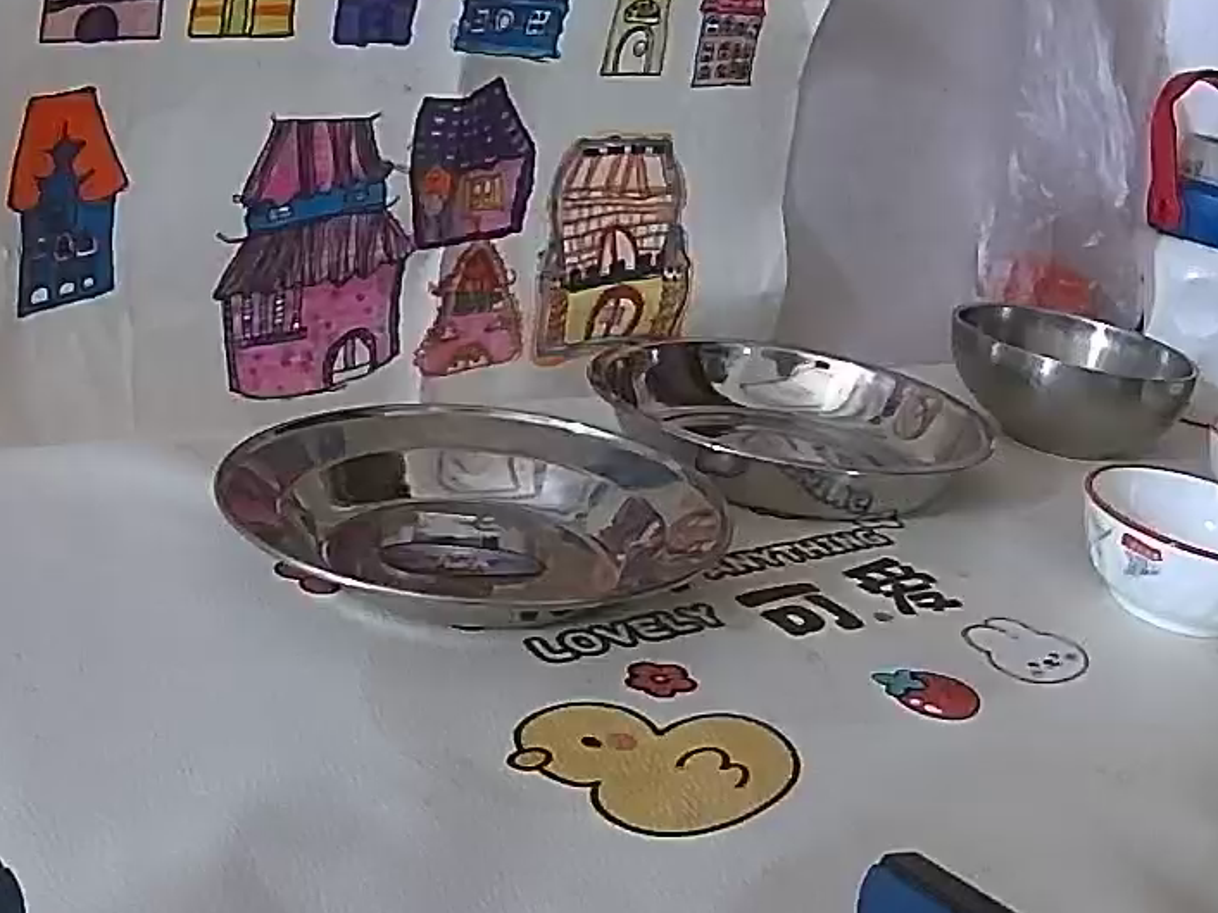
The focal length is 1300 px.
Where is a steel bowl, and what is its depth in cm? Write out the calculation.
Location: (449, 515)
Endpoints: (223, 515), (727, 515)
Apparent size = 727 - 223 = 504 px
Real size ≈ 16.0 cm
Depth = focal length × real size / apparent size = 1300 × 16.0 / 504 = 41.3 cm
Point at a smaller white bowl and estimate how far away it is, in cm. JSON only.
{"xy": [1187, 554], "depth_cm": 37.5}
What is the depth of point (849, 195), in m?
0.630
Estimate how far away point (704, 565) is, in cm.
38.7
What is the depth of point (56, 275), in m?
0.456
